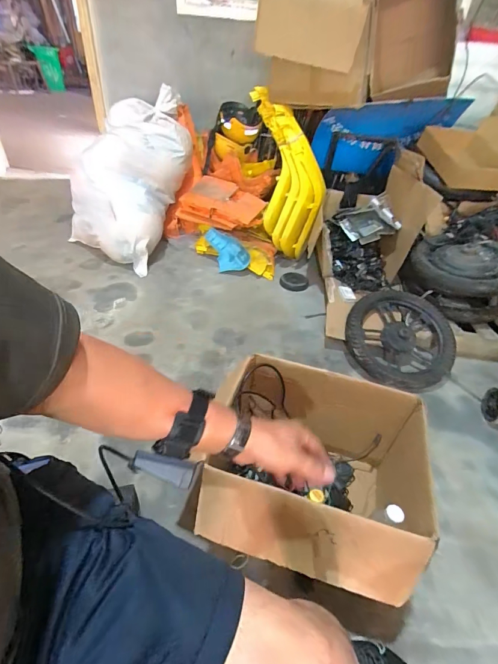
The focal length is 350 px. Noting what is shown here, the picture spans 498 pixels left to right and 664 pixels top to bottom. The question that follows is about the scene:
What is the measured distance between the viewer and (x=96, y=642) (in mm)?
309

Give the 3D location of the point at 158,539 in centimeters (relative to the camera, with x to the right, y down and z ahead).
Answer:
(-9.9, 22.7, 38.3)

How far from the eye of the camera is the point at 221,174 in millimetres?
1709

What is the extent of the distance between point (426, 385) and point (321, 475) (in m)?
0.888

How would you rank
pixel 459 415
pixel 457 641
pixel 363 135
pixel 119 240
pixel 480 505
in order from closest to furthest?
pixel 457 641 < pixel 480 505 < pixel 459 415 < pixel 119 240 < pixel 363 135

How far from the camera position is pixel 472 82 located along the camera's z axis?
1.498 m

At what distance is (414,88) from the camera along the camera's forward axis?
1.391m

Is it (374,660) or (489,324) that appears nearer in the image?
(374,660)

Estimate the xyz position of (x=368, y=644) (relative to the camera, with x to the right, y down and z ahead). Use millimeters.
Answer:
(213, 557, 624)

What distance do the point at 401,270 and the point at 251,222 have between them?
69.6 cm

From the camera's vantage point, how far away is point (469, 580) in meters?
0.744

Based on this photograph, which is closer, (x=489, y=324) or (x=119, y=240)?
(x=489, y=324)

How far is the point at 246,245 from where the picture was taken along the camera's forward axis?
1.663m

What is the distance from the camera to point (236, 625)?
314 millimetres

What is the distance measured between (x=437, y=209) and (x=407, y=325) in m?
0.534

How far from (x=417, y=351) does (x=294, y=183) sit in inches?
35.52

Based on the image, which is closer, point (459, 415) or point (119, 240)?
point (459, 415)

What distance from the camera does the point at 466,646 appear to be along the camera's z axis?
0.675 meters

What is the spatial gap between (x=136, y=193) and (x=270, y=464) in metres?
1.431

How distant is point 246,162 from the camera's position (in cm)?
180.1

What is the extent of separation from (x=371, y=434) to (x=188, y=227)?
4.431ft

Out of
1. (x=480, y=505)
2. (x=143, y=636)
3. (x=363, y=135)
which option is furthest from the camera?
(x=363, y=135)

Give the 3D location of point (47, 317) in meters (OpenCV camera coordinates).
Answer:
(-0.162, -0.011, 0.280)
